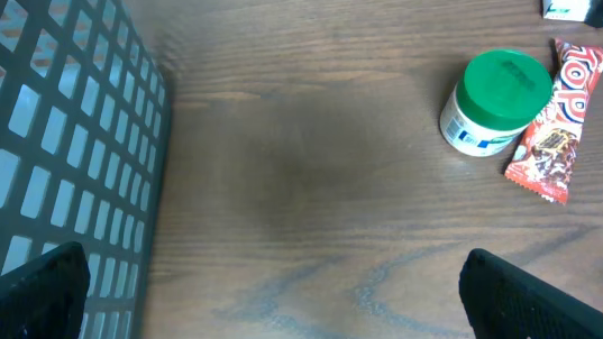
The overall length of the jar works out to four inches.
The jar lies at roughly eleven inches from the camera.
